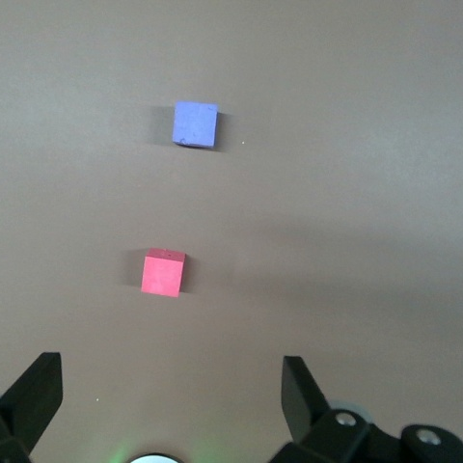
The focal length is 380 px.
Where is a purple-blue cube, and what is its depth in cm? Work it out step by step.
Pixel: (194, 118)
Endpoints: (192, 146), (197, 102)
Size in pixels = √((197 - 192)² + (146 - 102)²) = 44 px
Real size ≈ 6.3 cm
Distance = focal length · real size / size in pixels = 380 · 6.3 / 44 = 54.4 cm
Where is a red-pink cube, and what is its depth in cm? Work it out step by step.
Pixel: (164, 264)
Endpoints: (159, 294), (166, 250)
Size in pixels = √((166 - 159)² + (294 - 250)²) = 45 px
Real size ≈ 7.4 cm
Distance = focal length · real size / size in pixels = 380 · 7.4 / 45 = 62.5 cm
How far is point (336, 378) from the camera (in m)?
0.675
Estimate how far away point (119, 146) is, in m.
0.608
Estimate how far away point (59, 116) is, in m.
0.601
